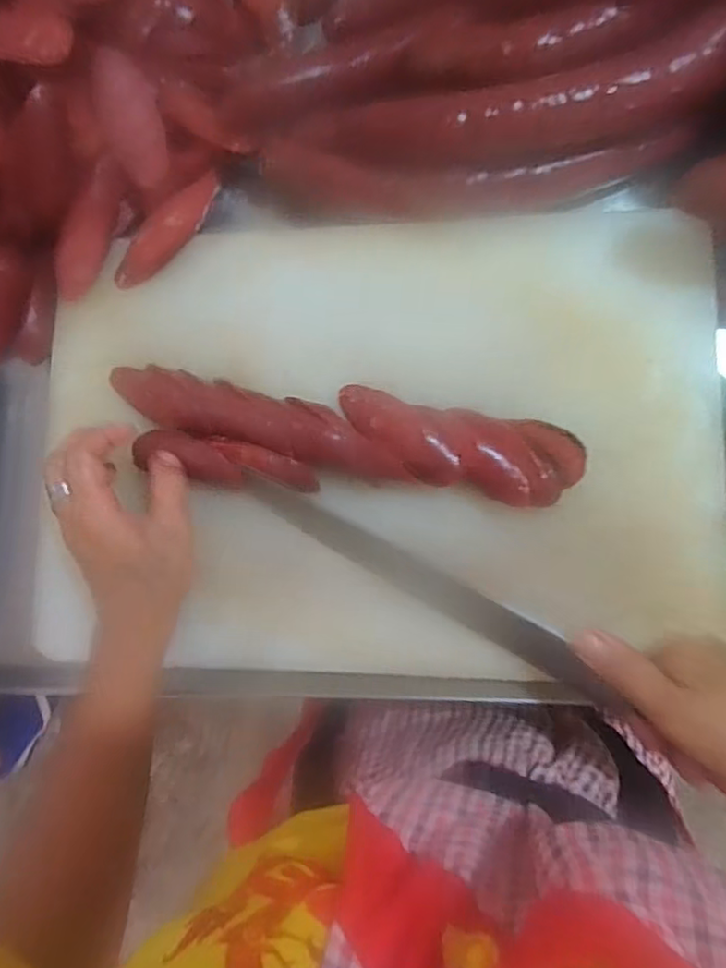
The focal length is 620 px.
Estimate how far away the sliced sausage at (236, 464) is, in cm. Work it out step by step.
Endpoints: (132, 447), (318, 482)
Physical span ≈ 11.8 cm
Span in pixels = √((318 - 132)² + (482 - 447)²) = 189 px
Depth = focal length · physical span / span in pixels = 620 · 11.8 / 189 = 38.7 cm
